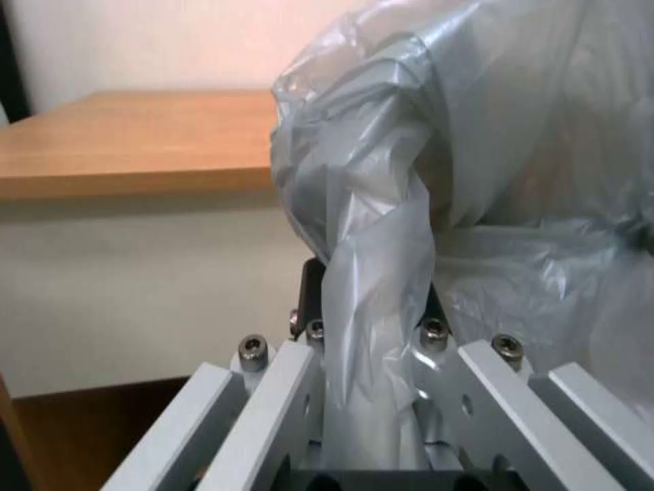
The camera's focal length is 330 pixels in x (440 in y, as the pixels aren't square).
viewer distance to the point at (209,159) ... 241 millimeters.
range to the point at (93,243) ... 238 millimeters.
more distant of the point at (101,200) / the point at (22,363) ... The point at (22,363).
distance from the point at (255,281) to the point at (93,243) ... 118 millimeters.
est. distance the point at (101,200) to the point at (437,377) ... 234 millimeters.
the point at (255,281) range from camera ... 272 millimeters.
